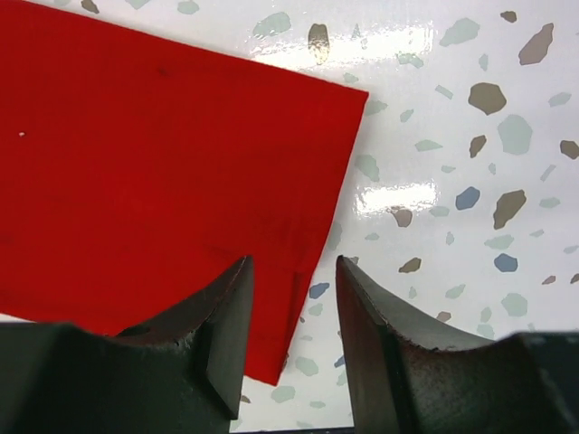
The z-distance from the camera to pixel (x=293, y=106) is 7.9 inches.
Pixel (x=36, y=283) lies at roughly 9.6 inches from the camera.
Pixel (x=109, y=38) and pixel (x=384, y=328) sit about 8.3 inches from each other.
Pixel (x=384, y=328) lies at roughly 3.0 inches from the camera.
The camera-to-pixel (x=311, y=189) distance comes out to 8.4 inches.
